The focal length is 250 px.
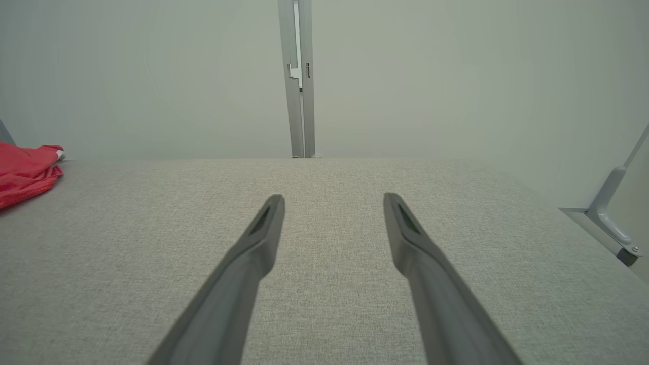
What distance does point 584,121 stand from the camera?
0.68 meters

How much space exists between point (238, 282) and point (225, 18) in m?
0.73

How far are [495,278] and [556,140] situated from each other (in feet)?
2.41

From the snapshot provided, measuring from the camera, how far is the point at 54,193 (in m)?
0.36

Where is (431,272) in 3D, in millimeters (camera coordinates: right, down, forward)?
(31, 26, 70)

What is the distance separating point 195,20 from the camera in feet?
2.01

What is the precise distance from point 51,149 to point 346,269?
657mm

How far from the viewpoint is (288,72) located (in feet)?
2.19

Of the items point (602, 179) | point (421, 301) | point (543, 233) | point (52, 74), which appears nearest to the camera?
point (421, 301)

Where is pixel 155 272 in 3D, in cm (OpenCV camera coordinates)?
(-16.4, 8.8, 23.9)

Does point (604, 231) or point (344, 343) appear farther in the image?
point (604, 231)

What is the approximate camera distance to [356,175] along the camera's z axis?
0.41 meters

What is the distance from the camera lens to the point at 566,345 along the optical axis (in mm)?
186

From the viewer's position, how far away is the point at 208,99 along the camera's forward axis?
70.9 cm

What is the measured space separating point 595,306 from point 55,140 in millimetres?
1288

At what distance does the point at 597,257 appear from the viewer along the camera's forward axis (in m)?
0.27

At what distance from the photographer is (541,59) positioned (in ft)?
2.02

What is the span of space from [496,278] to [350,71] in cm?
58.6

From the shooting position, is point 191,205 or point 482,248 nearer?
point 482,248

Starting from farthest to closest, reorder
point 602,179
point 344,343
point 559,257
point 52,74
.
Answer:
point 602,179, point 52,74, point 559,257, point 344,343

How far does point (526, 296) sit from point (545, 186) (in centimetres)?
77.5

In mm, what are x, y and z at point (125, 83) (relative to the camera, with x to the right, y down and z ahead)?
(-562, -280, 691)
